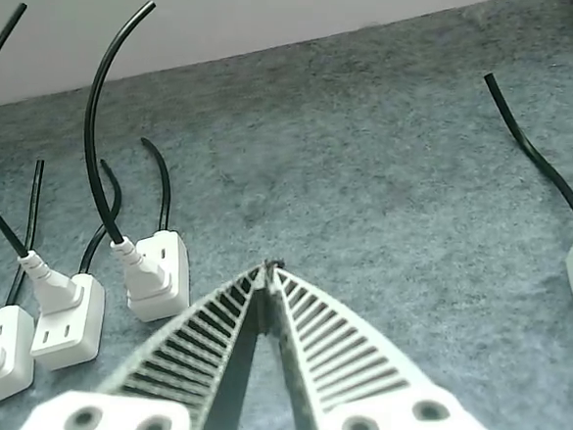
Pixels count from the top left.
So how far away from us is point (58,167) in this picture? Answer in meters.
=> 0.376 m
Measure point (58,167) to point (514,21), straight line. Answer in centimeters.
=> 40.4 cm
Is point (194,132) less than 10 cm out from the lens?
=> No
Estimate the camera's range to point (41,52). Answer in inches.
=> 17.2 in
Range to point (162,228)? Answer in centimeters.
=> 29.1 cm
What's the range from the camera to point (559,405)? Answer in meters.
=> 0.183 m
